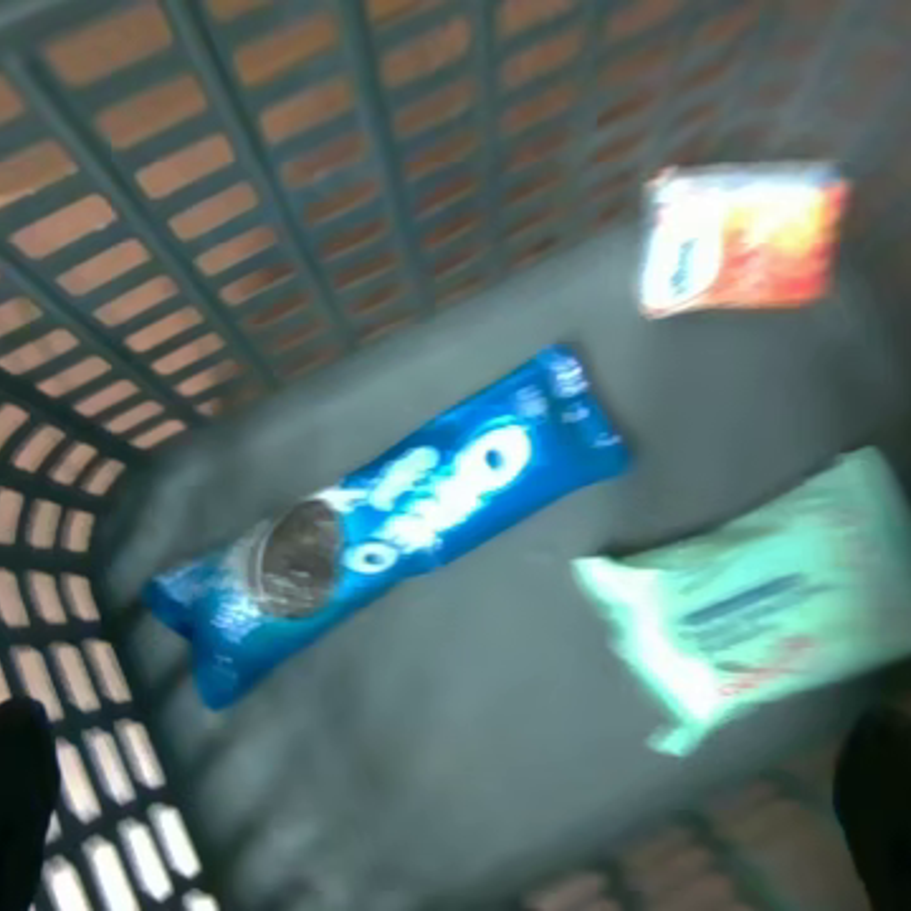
If someone pokes the right side of the orange sachet seen at column 745, row 239 from the camera's perspective, does it slide farther or closer with respect to the Oreo pack?
(A) farther (B) closer
=> (B) closer
To shift the view from the mint-green packet seen at column 768, row 621 toward the Oreo pack, should the camera pan right or left?
(A) right (B) left
=> (B) left
Suppose the picture is rotated 360 degrees. Which side of the gripper would the orange sachet seen at column 745, row 239 then be on, left or right?
(A) right (B) left
=> (A) right
